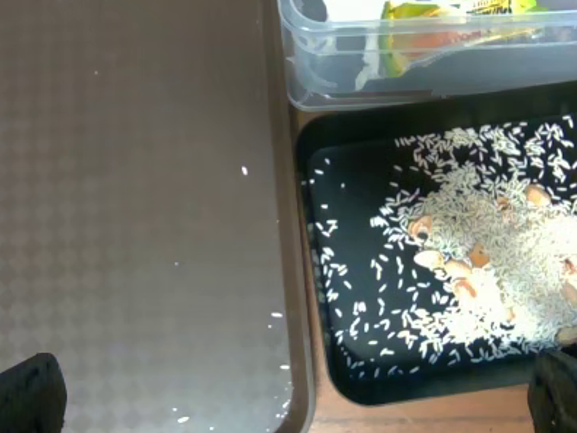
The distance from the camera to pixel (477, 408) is 31.5 centimeters.
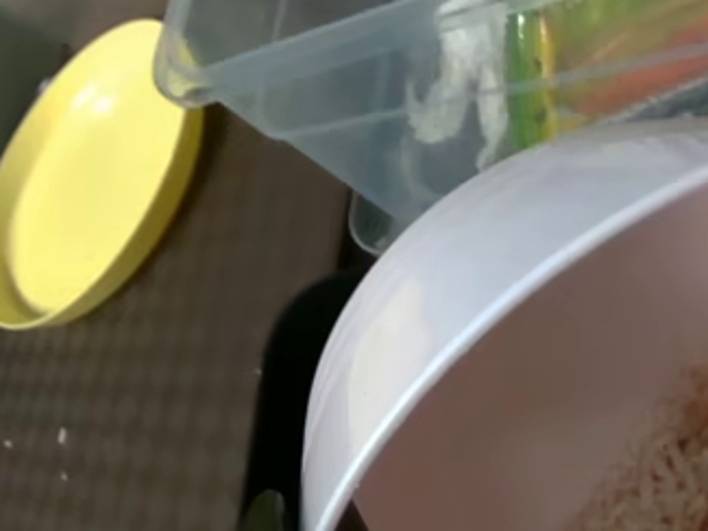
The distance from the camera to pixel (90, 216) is 37.9 centimeters.
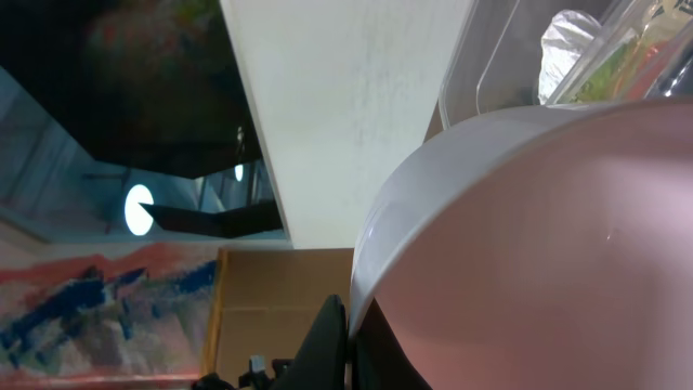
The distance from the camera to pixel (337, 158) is 82.9 centimeters.
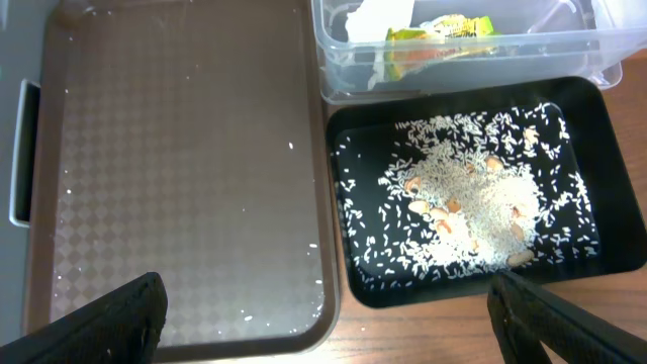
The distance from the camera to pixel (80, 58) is 37.2 centimeters.
